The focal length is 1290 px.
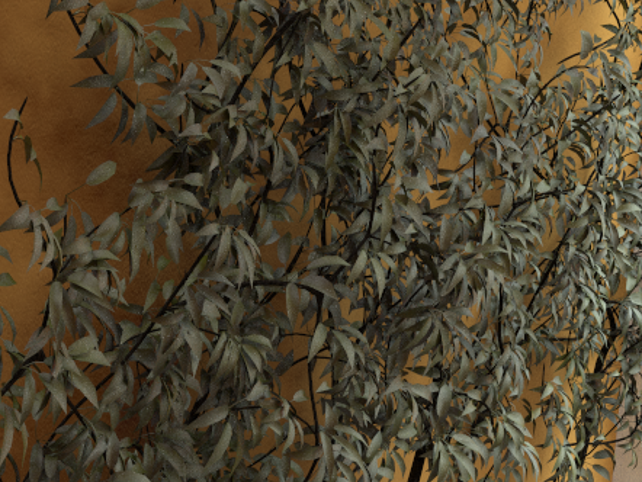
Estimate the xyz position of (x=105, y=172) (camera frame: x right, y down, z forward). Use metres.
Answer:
(-0.35, -0.11, 2.09)

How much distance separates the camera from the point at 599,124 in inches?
121

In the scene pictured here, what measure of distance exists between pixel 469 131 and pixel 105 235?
55.4 inches

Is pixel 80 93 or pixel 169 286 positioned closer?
pixel 169 286

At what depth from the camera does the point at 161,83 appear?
2.09 meters

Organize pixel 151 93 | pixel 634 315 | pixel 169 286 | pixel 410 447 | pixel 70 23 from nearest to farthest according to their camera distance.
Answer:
pixel 169 286
pixel 70 23
pixel 151 93
pixel 410 447
pixel 634 315

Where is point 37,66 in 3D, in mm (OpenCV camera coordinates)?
(-507, -313, 2297)

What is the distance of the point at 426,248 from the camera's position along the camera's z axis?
2.38 m

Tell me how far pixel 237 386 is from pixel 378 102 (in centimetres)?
63

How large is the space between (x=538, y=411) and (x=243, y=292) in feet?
3.44

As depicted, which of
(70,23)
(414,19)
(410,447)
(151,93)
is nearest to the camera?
(70,23)

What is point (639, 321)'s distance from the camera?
358 centimetres

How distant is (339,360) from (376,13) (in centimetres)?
70

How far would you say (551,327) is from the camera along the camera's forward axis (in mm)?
3833

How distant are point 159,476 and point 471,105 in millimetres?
970

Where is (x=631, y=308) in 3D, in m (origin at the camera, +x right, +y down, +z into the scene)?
(0.87, 0.19, 3.59)

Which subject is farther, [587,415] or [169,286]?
[587,415]

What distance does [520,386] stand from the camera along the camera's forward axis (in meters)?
2.98

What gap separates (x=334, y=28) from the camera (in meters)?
2.42

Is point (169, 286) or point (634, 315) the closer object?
point (169, 286)

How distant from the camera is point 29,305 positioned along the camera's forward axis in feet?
7.71

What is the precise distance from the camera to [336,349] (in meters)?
2.32

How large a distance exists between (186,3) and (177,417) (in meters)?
0.82
